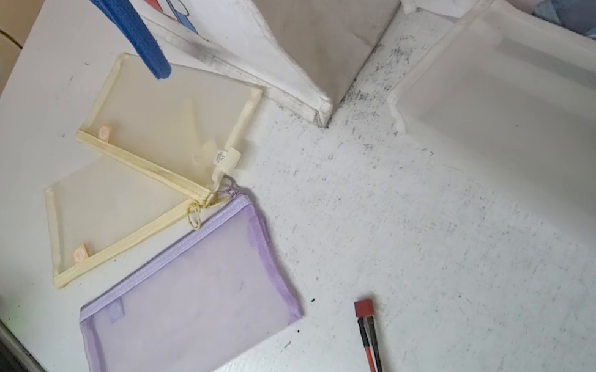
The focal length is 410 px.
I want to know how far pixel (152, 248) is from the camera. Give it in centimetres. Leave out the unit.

40.8

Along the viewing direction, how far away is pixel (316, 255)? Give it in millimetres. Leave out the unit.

347

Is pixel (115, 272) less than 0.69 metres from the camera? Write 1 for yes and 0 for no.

1

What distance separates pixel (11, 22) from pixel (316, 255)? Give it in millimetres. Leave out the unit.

669

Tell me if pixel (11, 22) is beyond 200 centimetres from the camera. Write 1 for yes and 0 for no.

0

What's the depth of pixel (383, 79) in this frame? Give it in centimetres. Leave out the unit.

36.4

